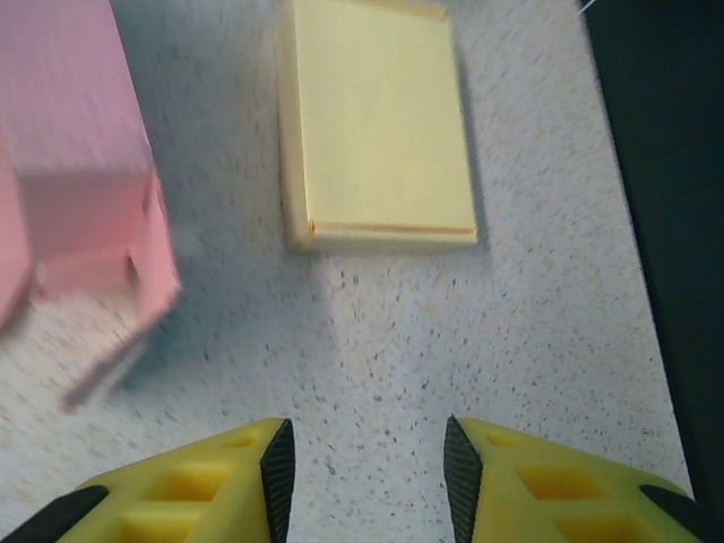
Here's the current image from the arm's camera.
Query: What distance is the yellow box at 379,125 from the camera at (cm)? Tell me briefly.
Result: Roughly 25 centimetres from the viewpoint.
Query: The pink box at 78,192 — depth (cm)? Tell me briefly.
Result: Around 14 centimetres.
Query: closest to cam between the spot at 186,272 and the spot at 244,52? Answer in a sentence.
Result: The spot at 186,272 is nearer the lens.
Query: From the camera's point of view, is the spot at 692,278 or the spot at 347,39 farther away? Answer in a sentence.
Result: The spot at 692,278 is the more distant one.
Query: The spot at 347,39 from the yellow box at 379,125, distance (cm)? Answer in a sentence.
Result: They're about 5 centimetres apart.
Query: Report the depth value at the spot at 209,127. Report lengths in cm. Tell me briefly.
Result: About 26 centimetres.
